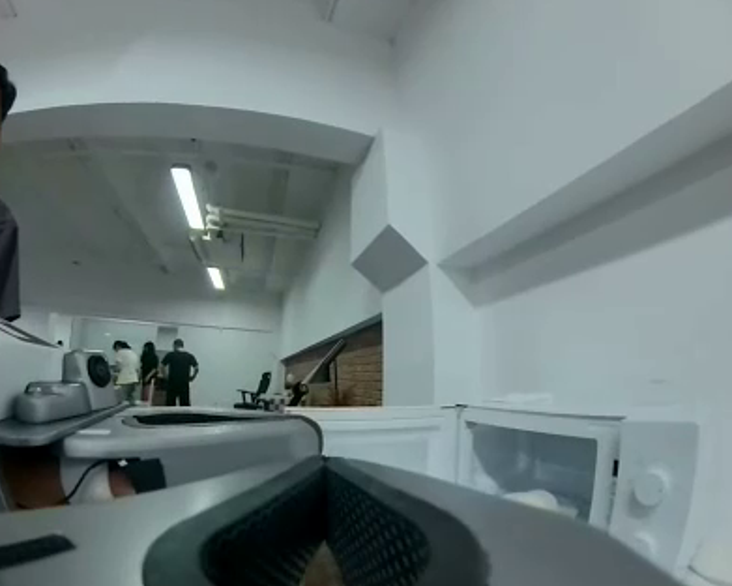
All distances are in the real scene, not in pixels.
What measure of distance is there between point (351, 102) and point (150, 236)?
4.51m

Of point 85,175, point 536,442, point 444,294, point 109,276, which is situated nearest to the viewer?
point 536,442

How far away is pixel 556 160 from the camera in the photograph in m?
0.61

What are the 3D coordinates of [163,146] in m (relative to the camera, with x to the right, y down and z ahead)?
(-2.095, -1.621, 2.415)

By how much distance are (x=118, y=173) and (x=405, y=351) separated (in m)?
4.02

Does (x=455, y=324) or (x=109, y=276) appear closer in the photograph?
(x=455, y=324)

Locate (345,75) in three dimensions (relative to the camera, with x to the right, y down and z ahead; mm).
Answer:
(-84, -1198, 1367)

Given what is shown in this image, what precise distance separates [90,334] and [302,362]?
4.68 metres

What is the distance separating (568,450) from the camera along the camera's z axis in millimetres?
551

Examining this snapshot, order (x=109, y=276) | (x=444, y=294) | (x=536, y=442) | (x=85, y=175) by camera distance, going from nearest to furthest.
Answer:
(x=536, y=442) < (x=444, y=294) < (x=85, y=175) < (x=109, y=276)

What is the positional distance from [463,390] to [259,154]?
9.554 ft

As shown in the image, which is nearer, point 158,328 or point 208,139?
point 208,139

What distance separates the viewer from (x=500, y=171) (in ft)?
2.59

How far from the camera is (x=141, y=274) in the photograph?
4.63 metres

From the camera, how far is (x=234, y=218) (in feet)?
10.35

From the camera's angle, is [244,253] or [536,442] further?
[244,253]

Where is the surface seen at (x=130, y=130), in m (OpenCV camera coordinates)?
(-1.094, -0.819, 0.993)

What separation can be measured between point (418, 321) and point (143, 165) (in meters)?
3.69

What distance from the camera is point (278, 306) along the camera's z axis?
17.861 ft

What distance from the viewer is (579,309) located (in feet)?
2.22

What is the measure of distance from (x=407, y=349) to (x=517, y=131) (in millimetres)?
842

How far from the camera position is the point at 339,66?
1380 millimetres

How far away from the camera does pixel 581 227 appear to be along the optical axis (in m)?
0.69
